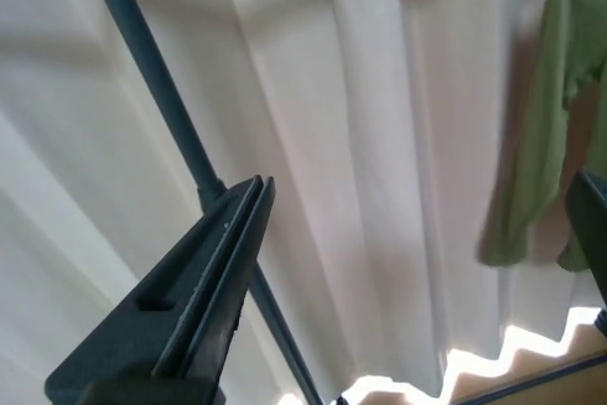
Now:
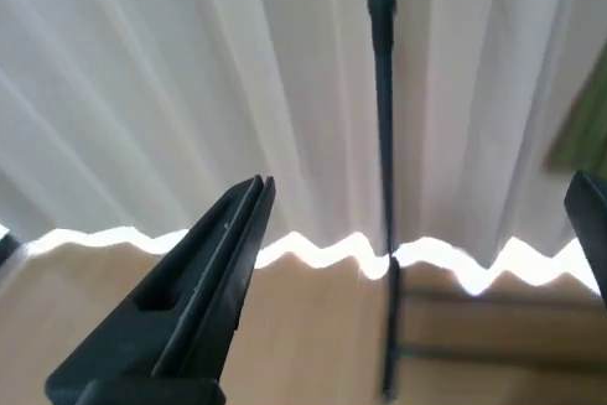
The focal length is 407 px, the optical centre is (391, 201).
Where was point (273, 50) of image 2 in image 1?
[124, 267]
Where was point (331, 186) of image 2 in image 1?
[243, 367]
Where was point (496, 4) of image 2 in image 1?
[355, 160]
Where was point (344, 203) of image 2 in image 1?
[265, 376]
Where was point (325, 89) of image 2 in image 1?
hidden
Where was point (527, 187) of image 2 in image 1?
[448, 301]
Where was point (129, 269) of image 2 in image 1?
out of view
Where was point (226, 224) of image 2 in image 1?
on the gripper
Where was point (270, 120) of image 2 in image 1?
hidden
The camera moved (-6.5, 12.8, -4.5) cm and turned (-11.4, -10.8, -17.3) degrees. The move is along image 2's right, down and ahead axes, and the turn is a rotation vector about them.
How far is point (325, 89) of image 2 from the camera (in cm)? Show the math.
Match in image 1: hidden, so can't triangulate
Depth by eye ≈ 77.8 cm
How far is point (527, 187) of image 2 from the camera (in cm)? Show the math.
Match in image 1: (448, 301)
Lens distortion: small
Corrected for the turn = (448, 301) rotated by (11.4, 10.8, 17.3) degrees = (504, 245)
Shift in y = 245 − 187 = 58 px
Pixels from centre = 245 − 201 = 44 px
Depth = (focal length × move down − pixels from centre × move ahead) / shift = (407 × 12.8 − 44 × (-4.5)) / 58 = (5209.6 − (-198)) / 58 = 5407.6 / 58 = 93.2 cm
